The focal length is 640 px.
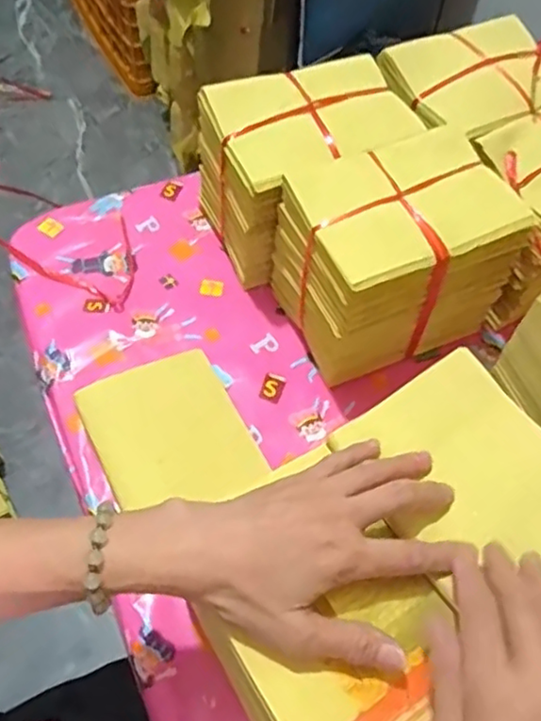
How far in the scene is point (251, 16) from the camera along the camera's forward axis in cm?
121.5

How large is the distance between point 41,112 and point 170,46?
45.6 cm

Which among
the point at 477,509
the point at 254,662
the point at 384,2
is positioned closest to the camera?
the point at 254,662

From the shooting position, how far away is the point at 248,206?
51.6 centimetres

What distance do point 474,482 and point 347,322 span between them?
14.3 centimetres

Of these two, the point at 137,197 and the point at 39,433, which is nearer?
the point at 137,197

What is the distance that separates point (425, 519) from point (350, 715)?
119mm

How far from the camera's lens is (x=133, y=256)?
2.002 ft

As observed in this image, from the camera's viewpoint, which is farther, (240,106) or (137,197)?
(137,197)

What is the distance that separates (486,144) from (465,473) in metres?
0.28

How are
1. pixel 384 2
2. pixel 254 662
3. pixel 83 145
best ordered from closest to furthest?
pixel 254 662
pixel 384 2
pixel 83 145

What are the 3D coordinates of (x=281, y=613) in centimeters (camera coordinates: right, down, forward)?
(0.5, 12.8, 32.4)

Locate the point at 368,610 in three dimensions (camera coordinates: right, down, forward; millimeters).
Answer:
(55, 142, 362)

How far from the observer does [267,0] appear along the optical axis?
124.0 centimetres

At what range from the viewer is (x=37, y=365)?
548 millimetres

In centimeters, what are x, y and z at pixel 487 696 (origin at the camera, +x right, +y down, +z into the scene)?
(10.0, 15.4, 29.3)

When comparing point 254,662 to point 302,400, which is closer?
point 254,662

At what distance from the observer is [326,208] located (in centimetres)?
48.0

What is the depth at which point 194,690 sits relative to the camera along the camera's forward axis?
427 millimetres

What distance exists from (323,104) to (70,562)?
41.0cm

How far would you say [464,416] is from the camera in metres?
0.42

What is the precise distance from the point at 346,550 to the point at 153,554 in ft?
0.33

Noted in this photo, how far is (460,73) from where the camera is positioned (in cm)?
56.5
